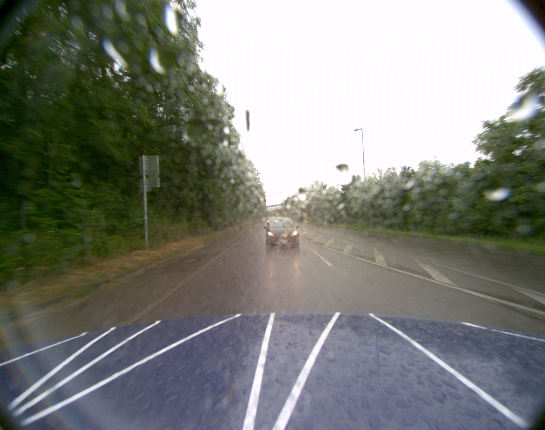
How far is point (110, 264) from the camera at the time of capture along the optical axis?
20.1 feet

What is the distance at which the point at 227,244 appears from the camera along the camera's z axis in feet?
37.5

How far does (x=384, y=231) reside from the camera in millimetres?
14856

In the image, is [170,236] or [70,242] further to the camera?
[170,236]

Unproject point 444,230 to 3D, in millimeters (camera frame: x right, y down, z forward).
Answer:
(10454, 808, 11721)

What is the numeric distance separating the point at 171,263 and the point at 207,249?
252 centimetres

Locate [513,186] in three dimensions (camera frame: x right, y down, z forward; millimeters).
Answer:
(10495, -1335, 8371)

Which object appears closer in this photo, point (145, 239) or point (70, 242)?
point (70, 242)

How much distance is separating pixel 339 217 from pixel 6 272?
28754 millimetres

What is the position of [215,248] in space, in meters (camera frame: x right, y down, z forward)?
(-3.11, 1.68, 10.25)

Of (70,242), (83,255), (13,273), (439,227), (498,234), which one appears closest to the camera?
(13,273)

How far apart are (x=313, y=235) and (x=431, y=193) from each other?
8808mm

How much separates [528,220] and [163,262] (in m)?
16.2

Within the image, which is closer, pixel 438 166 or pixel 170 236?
pixel 170 236

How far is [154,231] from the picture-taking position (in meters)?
8.89

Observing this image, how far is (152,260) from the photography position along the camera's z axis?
7.30m

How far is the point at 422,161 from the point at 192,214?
18.6 m

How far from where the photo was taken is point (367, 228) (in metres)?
17.5

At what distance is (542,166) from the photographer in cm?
774

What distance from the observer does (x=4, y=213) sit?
5155mm

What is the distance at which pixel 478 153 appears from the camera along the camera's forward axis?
8496 mm

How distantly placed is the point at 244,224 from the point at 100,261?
2503 centimetres

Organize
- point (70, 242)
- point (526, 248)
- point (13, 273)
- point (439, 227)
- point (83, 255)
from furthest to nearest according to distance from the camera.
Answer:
point (439, 227), point (526, 248), point (83, 255), point (70, 242), point (13, 273)
